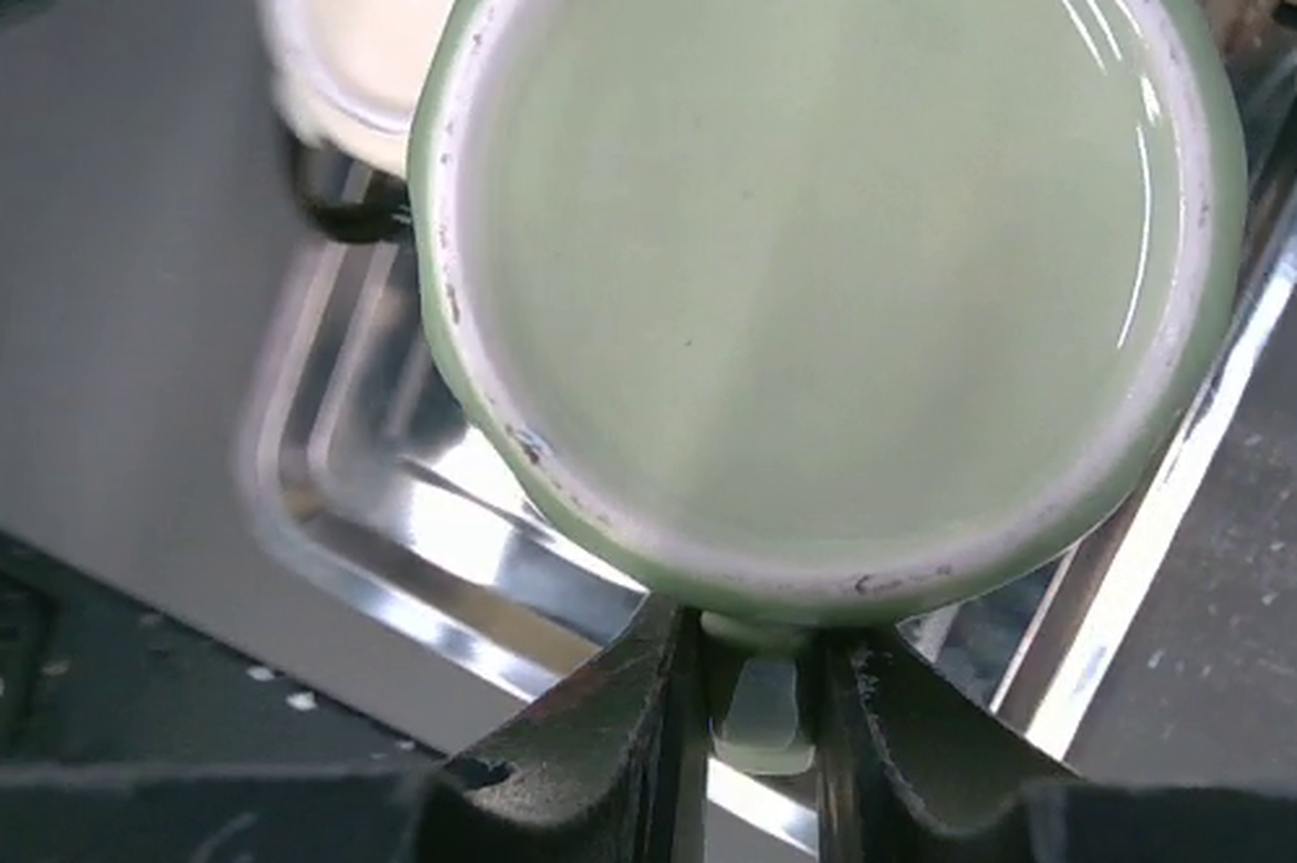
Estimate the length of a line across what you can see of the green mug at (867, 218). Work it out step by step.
Actual size ≈ 7.7 cm
Edge pixels: (417, 218), (1241, 218)
Apparent size = 1241 − 417 = 824 px
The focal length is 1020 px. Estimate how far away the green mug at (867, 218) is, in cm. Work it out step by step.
Distance = focal length × actual size / apparent size = 1020 × 7.7 / 824 = 9.5 cm
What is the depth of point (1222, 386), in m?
0.26
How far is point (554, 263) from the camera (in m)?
0.10
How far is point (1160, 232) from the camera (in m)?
0.09
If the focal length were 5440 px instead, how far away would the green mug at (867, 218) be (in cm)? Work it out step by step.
Distance = focal length × actual size / apparent size = 5440 × 7.7 / 824 = 50.8 cm
